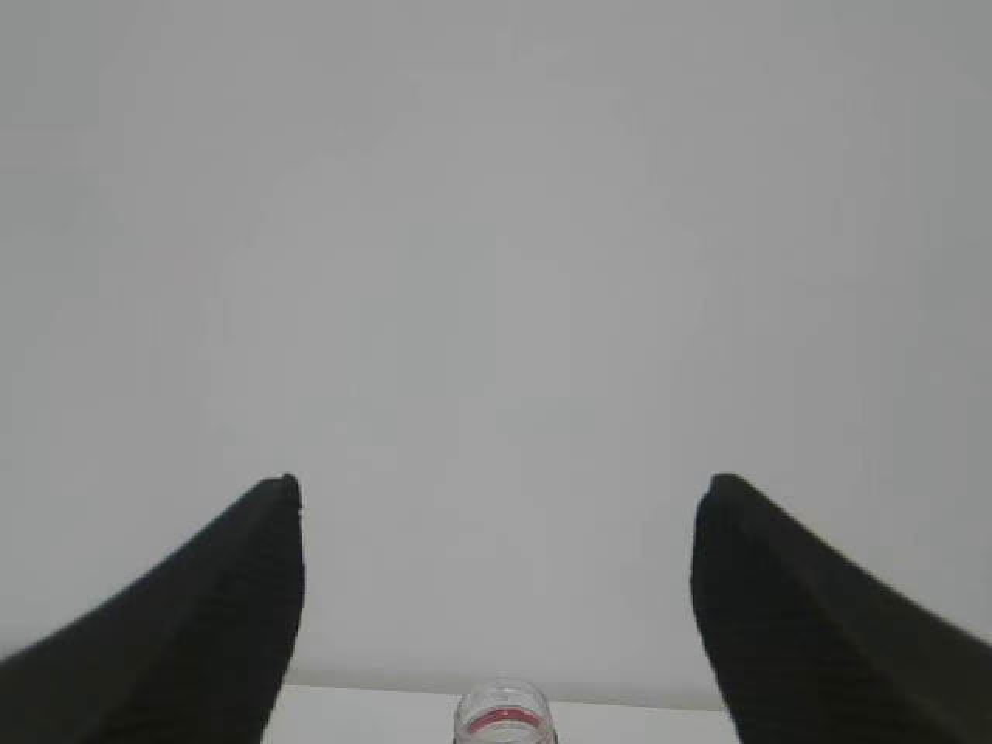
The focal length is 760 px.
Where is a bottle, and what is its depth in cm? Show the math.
Position in the image: (504, 712)
Endpoints: (456, 711), (549, 711)
Apparent span = 549 − 456 = 93 px
Physical span ≈ 2.9 cm
Depth = focal length × physical span ÷ apparent span = 760 × 2.9 ÷ 93 = 23.7 cm
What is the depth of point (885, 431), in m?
0.479
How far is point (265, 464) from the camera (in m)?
0.534
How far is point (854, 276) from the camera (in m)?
0.458
